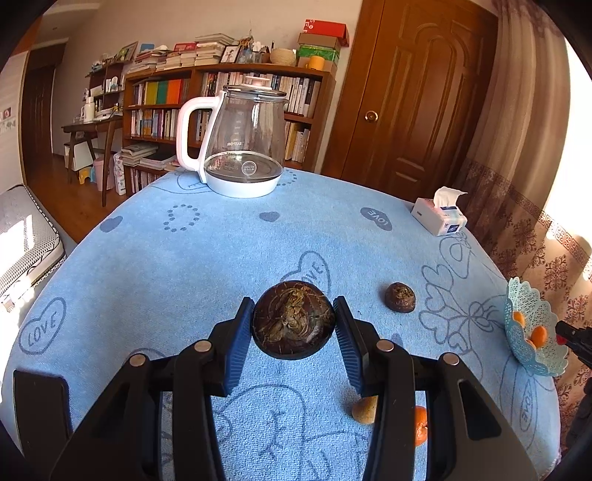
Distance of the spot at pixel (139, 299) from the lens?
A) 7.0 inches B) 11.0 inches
A
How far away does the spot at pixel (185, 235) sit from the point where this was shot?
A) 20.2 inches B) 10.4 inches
B
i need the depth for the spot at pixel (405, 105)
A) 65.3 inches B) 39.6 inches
B
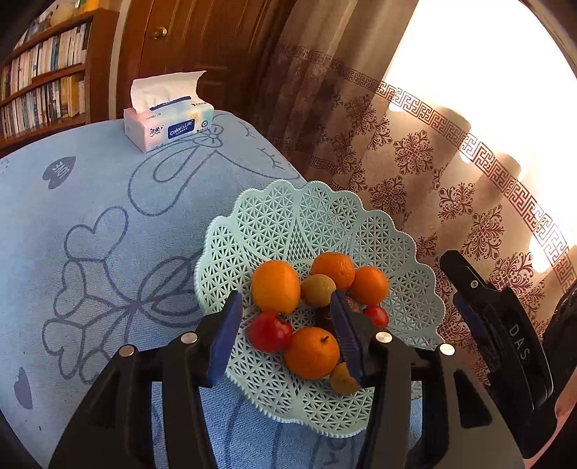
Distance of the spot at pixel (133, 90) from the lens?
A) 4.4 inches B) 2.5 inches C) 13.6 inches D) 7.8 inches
D
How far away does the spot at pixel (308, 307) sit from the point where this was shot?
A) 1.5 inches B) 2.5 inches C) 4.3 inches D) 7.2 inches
D
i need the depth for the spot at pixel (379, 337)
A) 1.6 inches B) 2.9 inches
B
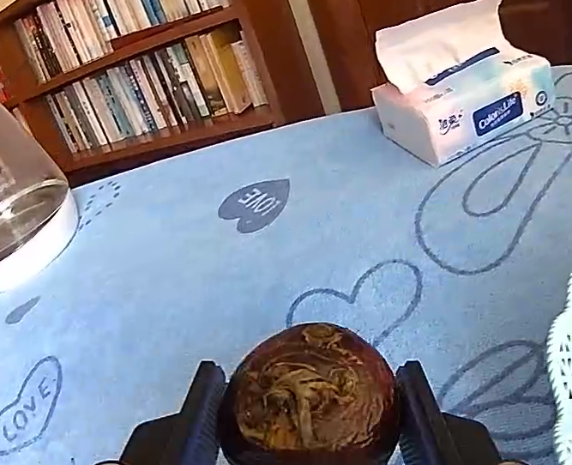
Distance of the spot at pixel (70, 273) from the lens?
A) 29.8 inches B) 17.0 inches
B
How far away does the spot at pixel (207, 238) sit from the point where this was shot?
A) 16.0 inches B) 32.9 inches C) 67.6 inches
A
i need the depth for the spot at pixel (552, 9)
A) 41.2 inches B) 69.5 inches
A
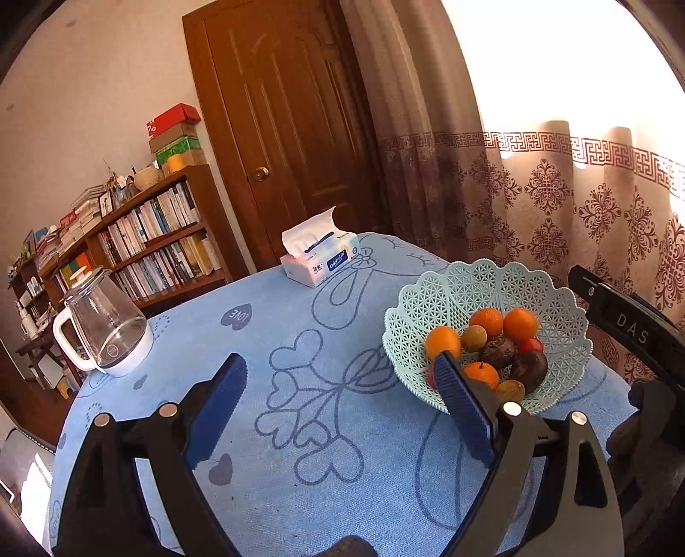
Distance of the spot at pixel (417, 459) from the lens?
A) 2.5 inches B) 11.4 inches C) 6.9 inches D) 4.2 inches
C
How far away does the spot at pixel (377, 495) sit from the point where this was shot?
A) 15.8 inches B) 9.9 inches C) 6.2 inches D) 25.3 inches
C
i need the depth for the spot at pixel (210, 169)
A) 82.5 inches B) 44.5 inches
B
